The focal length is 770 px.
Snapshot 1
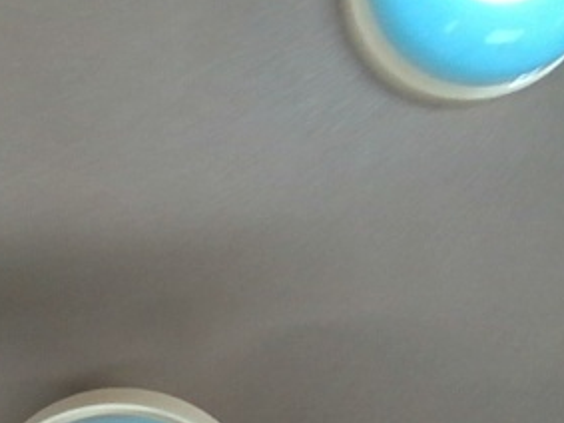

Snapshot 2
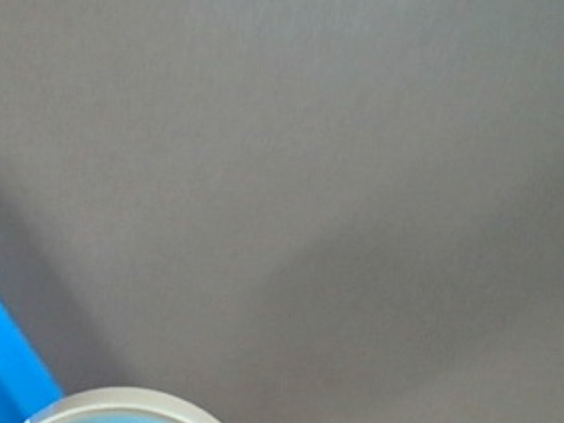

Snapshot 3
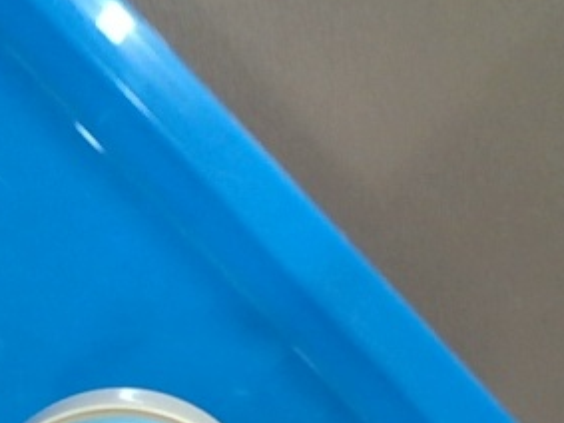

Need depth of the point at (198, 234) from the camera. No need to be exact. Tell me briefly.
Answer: Depth: 19 cm.
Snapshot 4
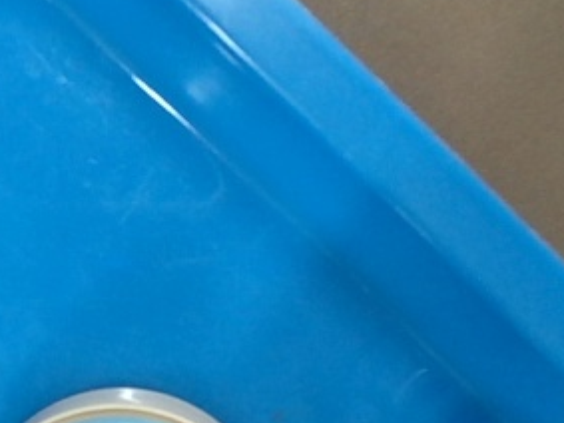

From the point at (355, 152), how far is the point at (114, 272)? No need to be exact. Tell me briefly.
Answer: Best guess: 6 cm.
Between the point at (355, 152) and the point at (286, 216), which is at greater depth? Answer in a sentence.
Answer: The more distant is the point at (286, 216).
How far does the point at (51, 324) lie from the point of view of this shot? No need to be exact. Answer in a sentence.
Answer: The camera is 16 cm from the point at (51, 324).
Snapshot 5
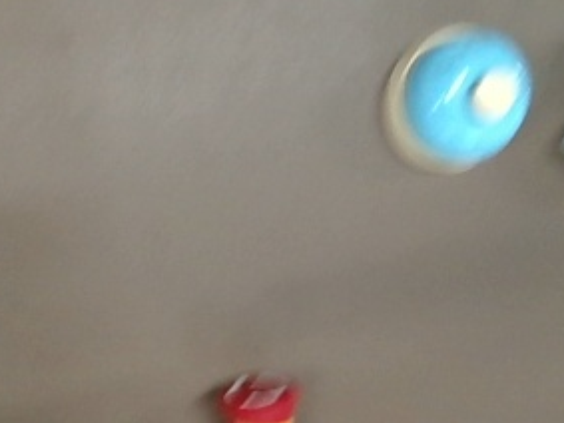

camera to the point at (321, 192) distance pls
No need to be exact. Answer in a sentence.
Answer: It's about 39 cm away.
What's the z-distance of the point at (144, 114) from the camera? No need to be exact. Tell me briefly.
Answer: Looks like 36 cm.
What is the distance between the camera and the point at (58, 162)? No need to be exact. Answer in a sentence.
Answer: I'd say 35 cm.
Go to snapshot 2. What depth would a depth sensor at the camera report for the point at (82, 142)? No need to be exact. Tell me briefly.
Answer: Close to 27 cm.
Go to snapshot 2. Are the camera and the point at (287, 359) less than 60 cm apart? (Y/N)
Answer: Y
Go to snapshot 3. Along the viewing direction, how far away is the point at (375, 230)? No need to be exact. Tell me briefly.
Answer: Somewhere near 21 cm.
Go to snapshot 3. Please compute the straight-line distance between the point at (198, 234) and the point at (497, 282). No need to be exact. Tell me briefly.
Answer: ~8 cm
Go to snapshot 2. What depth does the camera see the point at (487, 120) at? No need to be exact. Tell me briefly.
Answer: Depth: 29 cm.
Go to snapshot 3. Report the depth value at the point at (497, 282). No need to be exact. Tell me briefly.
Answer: Looks like 22 cm.
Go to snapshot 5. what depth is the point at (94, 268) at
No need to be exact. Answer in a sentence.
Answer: I'd say 36 cm.
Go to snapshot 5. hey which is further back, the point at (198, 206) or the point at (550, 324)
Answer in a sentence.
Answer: The point at (550, 324) lies farther out.
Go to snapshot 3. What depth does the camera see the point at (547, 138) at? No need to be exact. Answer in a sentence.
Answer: The depth is 22 cm.
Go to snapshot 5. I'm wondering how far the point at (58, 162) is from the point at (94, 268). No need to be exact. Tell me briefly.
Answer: About 5 cm, straight-line.
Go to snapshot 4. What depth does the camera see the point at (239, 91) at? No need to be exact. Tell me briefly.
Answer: About 15 cm from the camera.
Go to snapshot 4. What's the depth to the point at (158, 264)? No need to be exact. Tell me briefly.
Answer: Roughly 16 cm from the viewpoint.
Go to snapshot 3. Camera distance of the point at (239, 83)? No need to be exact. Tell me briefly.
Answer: 20 cm or so.
